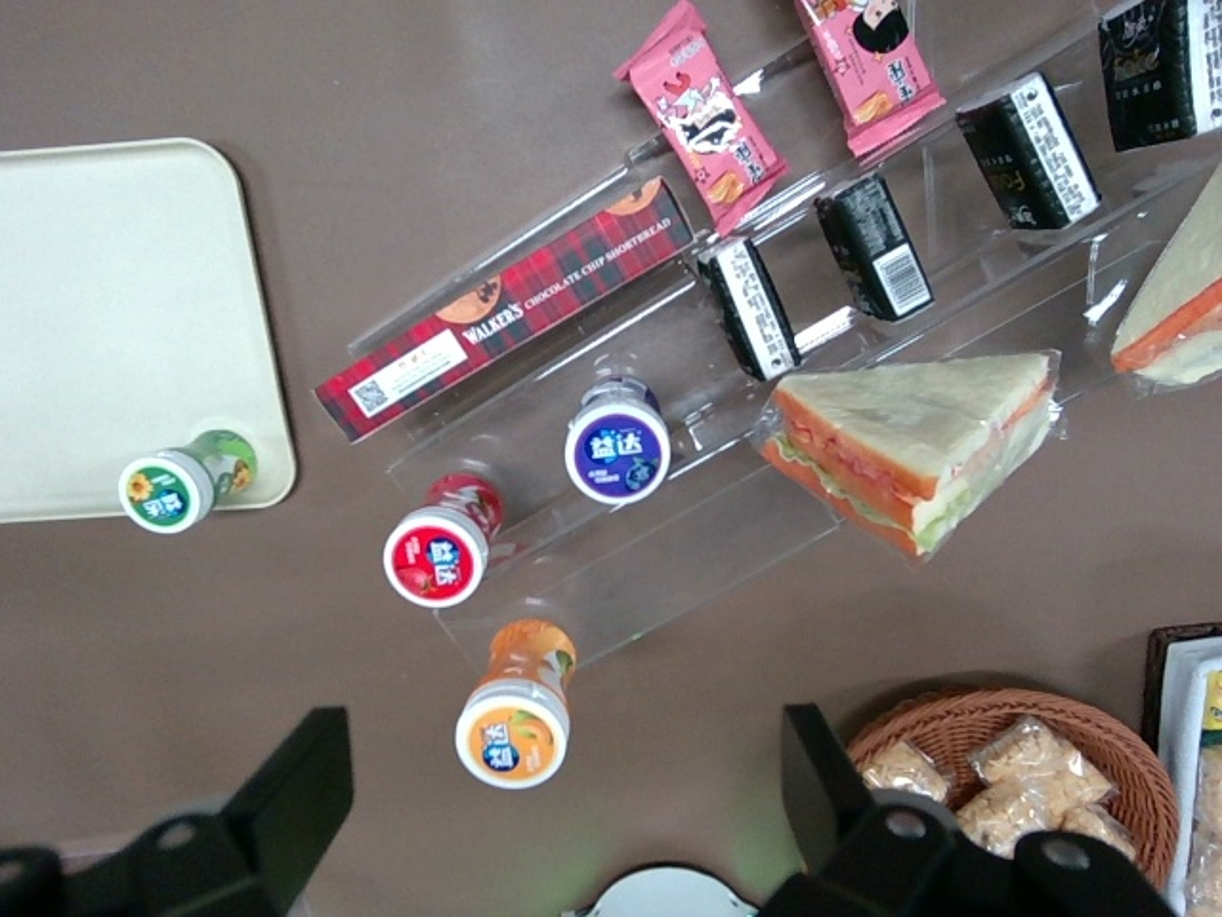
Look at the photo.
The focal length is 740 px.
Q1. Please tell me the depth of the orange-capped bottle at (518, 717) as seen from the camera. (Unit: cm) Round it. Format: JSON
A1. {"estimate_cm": 36}

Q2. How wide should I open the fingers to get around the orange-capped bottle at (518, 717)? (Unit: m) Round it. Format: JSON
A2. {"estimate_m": 0.05}

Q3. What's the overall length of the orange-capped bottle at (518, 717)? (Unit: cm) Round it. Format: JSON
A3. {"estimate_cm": 9}

